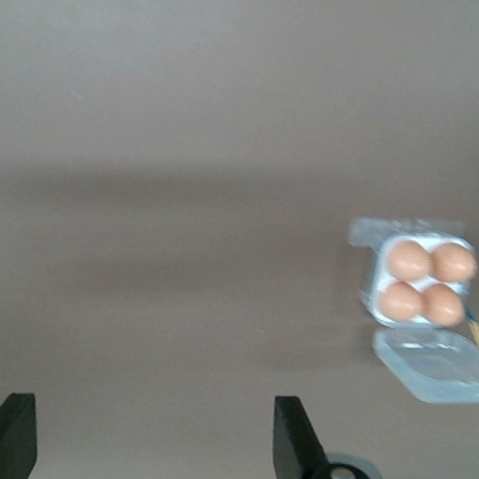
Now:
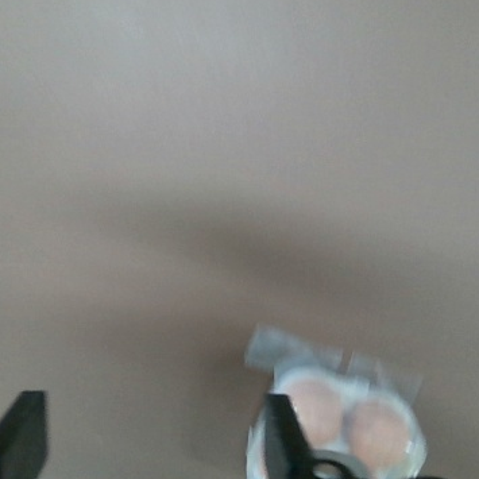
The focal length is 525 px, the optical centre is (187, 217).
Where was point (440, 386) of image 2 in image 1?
[475, 223]
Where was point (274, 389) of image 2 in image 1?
[378, 254]
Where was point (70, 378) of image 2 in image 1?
[231, 295]
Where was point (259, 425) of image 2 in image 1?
[372, 285]
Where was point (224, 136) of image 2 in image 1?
[308, 92]
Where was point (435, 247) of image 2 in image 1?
[456, 131]
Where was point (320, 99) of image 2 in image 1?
[366, 50]
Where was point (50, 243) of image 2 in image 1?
[199, 201]
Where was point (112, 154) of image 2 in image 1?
[233, 125]
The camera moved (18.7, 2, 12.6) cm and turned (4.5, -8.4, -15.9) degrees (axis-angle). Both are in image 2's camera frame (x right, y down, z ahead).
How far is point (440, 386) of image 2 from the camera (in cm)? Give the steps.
In image 1: (475, 223)
Lens distortion: small
Without the rotation = (475, 223) rotated by (-4.5, 8.4, 15.9) degrees = (567, 365)
Parallax in x = 567 − 440 = 127 px
Pixels from centre = 567 − 187 = 380 px
Depth = (focal length × move right − pixels from centre × move ahead) ÷ parallax = (525 × 18.7 − 380 × 12.6) ÷ 127 = (9817.5 − 4788) ÷ 127 = 5029.5 ÷ 127 = 39.6 cm
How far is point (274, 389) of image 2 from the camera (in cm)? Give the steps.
In image 1: (378, 254)
Lens distortion: small
Without the rotation = (378, 254) rotated by (-4.5, 8.4, 15.9) degrees = (448, 366)
Parallax in x = 448 − 274 = 174 px
Pixels from centre = 448 − 187 = 261 px
Depth = (focal length × move right − pixels from centre × move ahead) ÷ parallax = (525 × 18.7 − 261 × 12.6) ÷ 174 = (9817.5 − 3288.6) ÷ 174 = 6528.9 ÷ 174 = 37.5 cm
